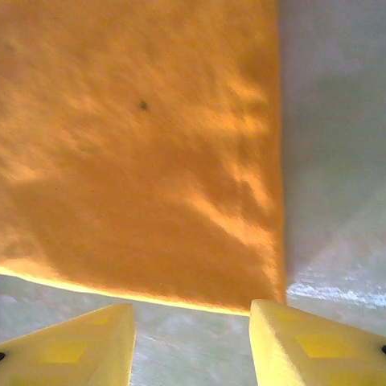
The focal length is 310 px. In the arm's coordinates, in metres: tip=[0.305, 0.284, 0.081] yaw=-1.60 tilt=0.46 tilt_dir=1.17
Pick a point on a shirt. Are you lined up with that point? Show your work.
Shirt: pixel (112, 145)
Spot straight below the gripper: (239, 246)
Gap right in the picture ≈ -0.063 m
Gap up in the picture ≈ 0.042 m
Picture right, in the arm's axes = (cos(yaw), sin(yaw)) = (cos(-1.60), sin(-1.60)) = (-0.029, -1.000)
Picture up, in the arm's axes = (-sin(yaw), cos(yaw)) = (1.000, -0.029)
Move = gap right × picture right + gap up × picture up = -0.063 × (-0.029, -1.000) + 0.042 × (1.000, -0.029) = (0.044, 0.062) m
Target = tip + move = (0.305, 0.284) + (0.044, 0.062) = (0.349, 0.346) m
Distance to move = √(0.044² + 0.062²) = 0.076 m
Lined up (within 0.02 m)? 0.076 ≥ 0.02, so no
